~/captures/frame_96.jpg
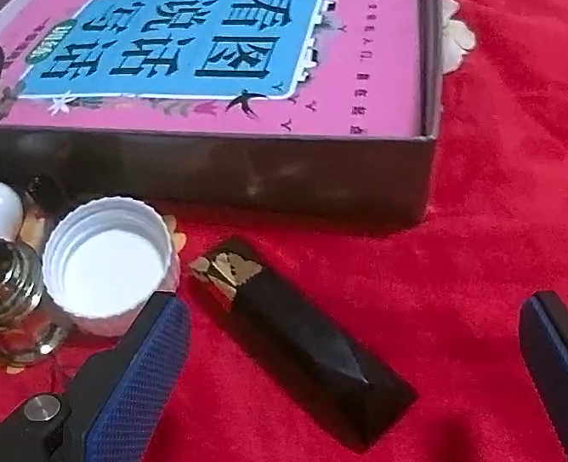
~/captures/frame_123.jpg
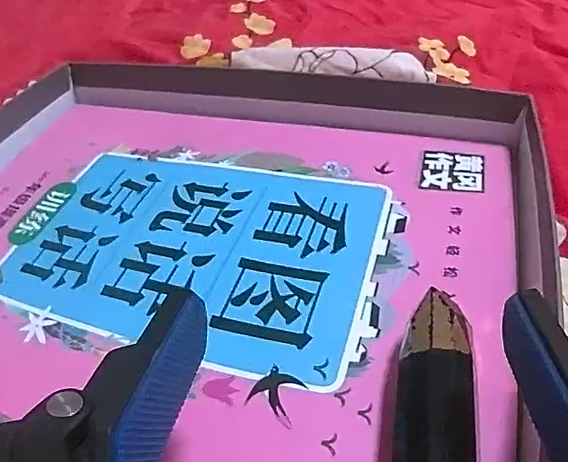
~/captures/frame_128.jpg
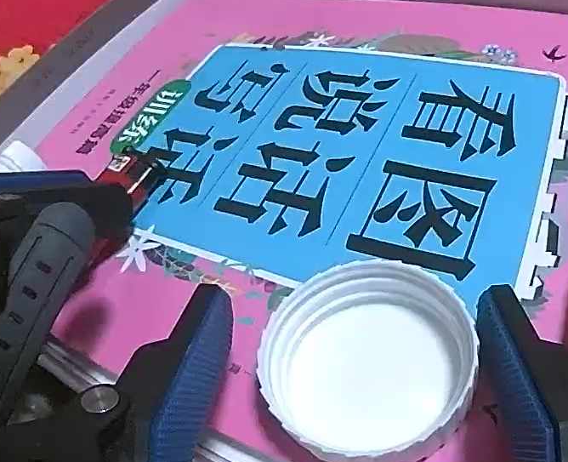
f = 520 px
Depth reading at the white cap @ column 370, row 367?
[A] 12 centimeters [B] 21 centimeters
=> A
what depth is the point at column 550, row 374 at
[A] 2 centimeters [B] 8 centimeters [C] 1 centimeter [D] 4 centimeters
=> B
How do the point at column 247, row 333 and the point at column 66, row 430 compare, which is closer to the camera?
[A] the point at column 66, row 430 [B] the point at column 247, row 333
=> A
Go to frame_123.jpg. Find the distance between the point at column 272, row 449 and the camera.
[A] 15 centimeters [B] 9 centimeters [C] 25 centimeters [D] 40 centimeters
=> A
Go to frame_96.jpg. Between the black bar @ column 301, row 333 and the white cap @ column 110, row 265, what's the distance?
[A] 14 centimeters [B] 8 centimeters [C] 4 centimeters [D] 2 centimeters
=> B
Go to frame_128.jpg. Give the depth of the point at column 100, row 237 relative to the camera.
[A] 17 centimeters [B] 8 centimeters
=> A
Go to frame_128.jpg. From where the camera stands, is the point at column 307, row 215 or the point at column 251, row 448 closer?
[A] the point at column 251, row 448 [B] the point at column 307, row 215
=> A
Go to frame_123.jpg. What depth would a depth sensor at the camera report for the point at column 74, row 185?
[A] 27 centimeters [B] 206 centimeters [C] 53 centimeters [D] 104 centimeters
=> A
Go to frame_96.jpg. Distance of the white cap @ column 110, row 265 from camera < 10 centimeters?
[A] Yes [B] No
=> B
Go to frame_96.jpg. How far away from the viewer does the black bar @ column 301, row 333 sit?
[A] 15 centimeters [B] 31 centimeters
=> A
